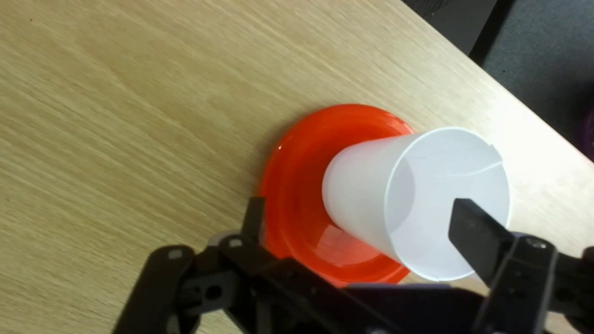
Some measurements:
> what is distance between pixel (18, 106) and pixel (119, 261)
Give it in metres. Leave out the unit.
0.099
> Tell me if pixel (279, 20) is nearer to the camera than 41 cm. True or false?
True
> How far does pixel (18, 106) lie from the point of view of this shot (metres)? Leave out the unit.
0.182
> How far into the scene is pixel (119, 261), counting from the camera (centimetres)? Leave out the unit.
19.9
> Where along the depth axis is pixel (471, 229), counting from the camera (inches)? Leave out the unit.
5.6
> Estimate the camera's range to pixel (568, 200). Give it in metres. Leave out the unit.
0.303
